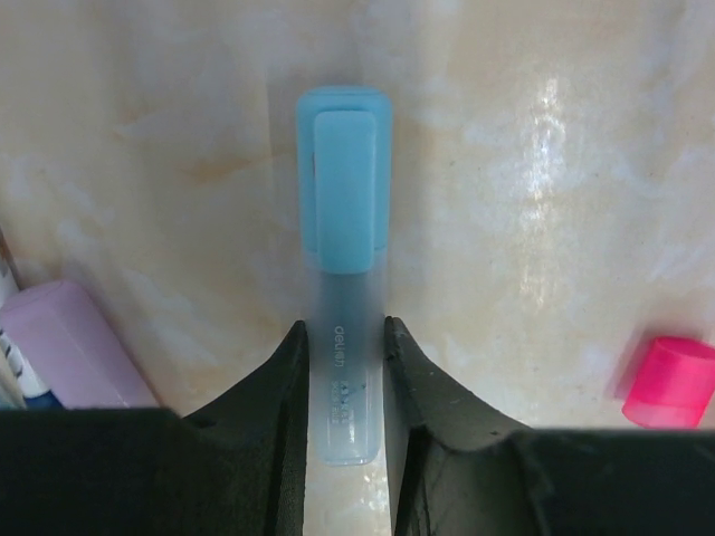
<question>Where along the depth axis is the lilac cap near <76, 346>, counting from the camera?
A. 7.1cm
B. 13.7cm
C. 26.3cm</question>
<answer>B. 13.7cm</answer>
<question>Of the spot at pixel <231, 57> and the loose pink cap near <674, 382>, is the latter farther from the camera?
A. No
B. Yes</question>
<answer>B. Yes</answer>
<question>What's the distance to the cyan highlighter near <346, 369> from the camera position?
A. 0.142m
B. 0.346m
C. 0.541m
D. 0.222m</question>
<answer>A. 0.142m</answer>
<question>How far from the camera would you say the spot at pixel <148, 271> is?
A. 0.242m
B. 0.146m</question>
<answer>B. 0.146m</answer>
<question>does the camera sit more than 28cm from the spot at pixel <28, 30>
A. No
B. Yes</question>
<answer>A. No</answer>
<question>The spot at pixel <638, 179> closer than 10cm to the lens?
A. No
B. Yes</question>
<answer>A. No</answer>
